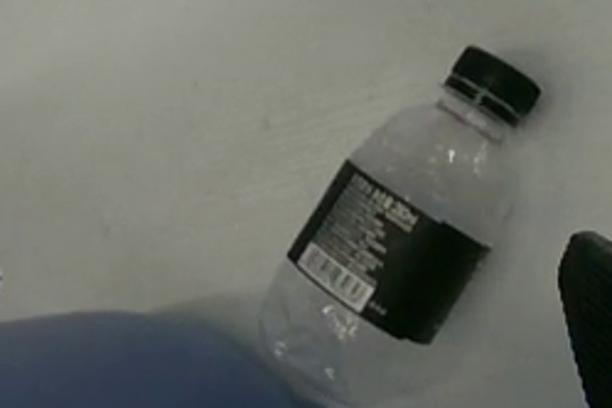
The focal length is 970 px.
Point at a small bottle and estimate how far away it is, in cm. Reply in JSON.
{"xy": [396, 239], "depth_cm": 33.1}
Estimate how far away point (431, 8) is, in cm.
38.6
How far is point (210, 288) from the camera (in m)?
0.435
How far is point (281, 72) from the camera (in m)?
0.420
